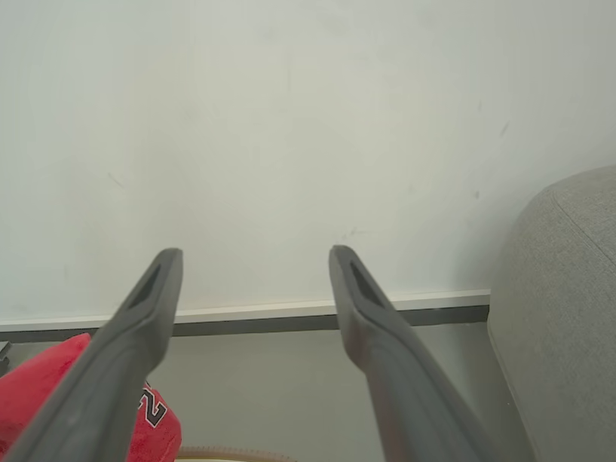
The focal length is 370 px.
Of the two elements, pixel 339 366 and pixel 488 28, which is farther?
pixel 339 366

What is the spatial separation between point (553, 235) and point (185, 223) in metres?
0.504

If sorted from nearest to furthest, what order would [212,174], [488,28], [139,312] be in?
[139,312]
[488,28]
[212,174]

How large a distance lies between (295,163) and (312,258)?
170mm

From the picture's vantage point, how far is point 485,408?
0.522 m

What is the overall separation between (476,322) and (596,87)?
0.386 metres

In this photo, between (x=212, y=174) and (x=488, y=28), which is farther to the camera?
(x=212, y=174)

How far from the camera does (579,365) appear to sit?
0.302m

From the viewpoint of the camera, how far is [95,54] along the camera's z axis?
48.4 cm

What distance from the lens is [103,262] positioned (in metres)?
0.667

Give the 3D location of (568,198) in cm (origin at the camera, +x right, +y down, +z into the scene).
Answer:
(25.9, -3.2, 39.1)

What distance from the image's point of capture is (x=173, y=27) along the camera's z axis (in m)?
0.464

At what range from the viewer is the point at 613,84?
1.534 feet

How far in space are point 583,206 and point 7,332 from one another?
1.068 metres

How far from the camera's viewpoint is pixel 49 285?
2.318ft

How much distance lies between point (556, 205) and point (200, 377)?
1.994 feet

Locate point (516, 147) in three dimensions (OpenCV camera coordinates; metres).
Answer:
(0.273, -0.110, 0.514)

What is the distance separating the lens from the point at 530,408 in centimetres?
38.2

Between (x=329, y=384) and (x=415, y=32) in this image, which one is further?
(x=329, y=384)

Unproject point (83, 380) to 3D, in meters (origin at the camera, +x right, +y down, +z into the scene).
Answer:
(-0.043, 0.029, 0.064)

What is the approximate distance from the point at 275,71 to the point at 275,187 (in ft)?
0.533

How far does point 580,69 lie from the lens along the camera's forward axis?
0.462 m

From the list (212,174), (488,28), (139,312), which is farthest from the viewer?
(212,174)
